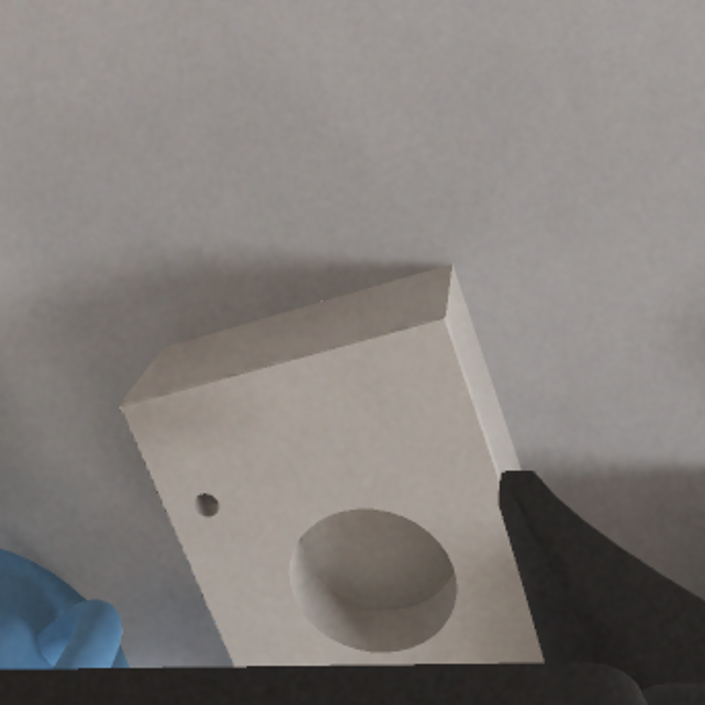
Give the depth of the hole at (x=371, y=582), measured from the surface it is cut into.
Roughly 1.4 cm
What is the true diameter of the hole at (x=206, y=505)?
Roughly 0.5 cm
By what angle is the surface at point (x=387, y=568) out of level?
Roughly 0°
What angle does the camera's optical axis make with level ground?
Roughly 66°
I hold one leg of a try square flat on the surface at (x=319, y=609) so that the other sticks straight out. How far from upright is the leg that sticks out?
Roughly 90°
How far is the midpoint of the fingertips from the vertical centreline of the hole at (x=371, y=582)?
Roughly 4.1 cm
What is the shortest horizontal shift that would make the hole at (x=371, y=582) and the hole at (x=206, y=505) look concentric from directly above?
Roughly 3.5 cm
